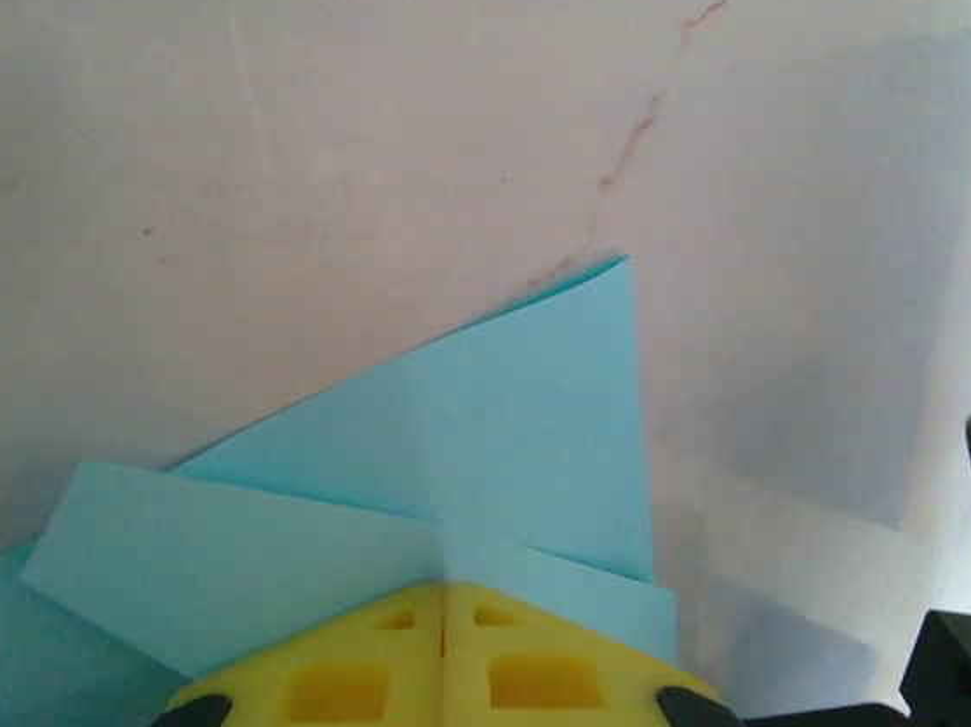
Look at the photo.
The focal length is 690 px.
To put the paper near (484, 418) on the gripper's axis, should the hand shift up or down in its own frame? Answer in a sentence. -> To aim directly at the paper near (484, 418), the end effector must shift, in its own frame, up.
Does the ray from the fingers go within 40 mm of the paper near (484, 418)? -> Yes
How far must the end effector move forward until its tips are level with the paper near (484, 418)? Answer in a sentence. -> Measured along the approach axis, the fingertips are short of the paper near (484, 418) by 1.0 cm.
